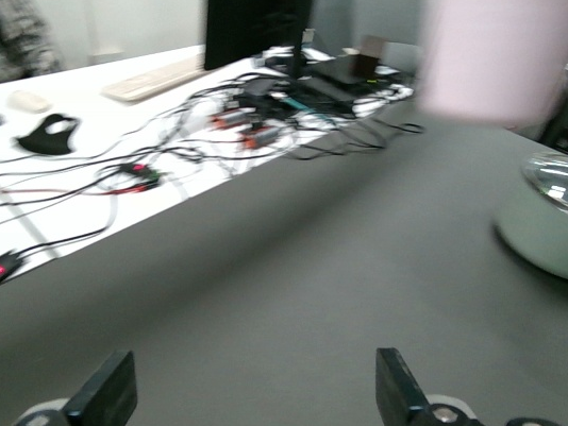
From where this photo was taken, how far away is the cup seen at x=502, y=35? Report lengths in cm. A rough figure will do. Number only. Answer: 18
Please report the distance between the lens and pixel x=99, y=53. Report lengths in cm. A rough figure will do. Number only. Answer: 222
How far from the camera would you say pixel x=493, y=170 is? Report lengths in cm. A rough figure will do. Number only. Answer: 101
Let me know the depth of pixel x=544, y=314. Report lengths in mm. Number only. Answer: 662
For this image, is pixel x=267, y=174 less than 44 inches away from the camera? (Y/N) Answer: Y
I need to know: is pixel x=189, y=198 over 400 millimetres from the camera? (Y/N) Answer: Y
